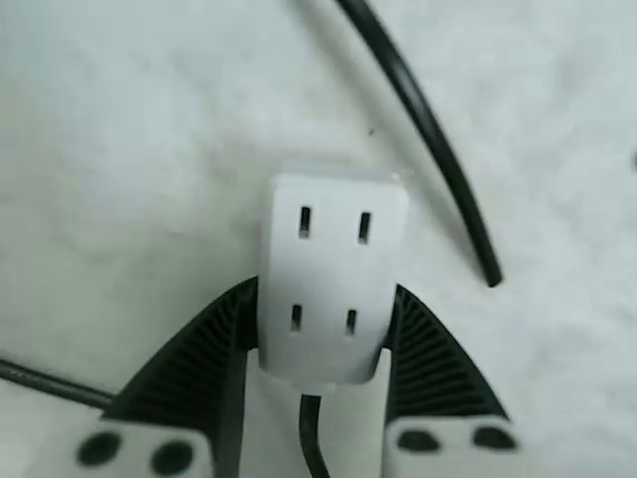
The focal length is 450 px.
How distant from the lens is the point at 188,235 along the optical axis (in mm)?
157

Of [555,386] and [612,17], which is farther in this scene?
[555,386]

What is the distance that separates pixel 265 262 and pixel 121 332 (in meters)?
0.10

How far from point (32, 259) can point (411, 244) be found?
137 mm

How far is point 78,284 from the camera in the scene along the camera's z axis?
17.0 cm

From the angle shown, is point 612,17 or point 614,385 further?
point 614,385

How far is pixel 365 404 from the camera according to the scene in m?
0.18

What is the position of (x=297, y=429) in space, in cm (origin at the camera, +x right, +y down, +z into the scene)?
(-0.7, 8.3, 19.0)

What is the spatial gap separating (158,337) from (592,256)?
158 millimetres

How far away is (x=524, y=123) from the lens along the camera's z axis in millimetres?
132

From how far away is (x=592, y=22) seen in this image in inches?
4.74

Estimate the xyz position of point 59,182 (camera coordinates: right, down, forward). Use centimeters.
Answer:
(-8.5, -1.7, 15.2)

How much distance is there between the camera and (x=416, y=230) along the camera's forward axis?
0.15 meters

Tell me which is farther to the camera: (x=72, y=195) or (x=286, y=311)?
(x=72, y=195)

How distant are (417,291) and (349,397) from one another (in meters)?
0.06

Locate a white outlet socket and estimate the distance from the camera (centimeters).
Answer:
[334, 228], 10.6 centimeters

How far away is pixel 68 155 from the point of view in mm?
148

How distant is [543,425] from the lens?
0.580ft
